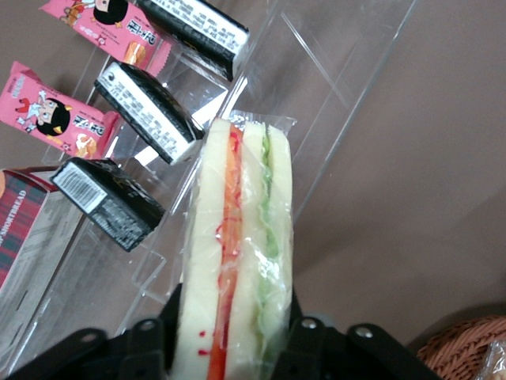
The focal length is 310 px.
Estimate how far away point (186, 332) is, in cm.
10.7
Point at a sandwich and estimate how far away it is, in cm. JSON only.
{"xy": [232, 328], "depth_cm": 11.2}
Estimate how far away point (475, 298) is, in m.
0.36
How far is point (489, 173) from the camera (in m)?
0.34
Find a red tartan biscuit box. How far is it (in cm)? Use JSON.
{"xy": [39, 219], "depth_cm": 24.5}
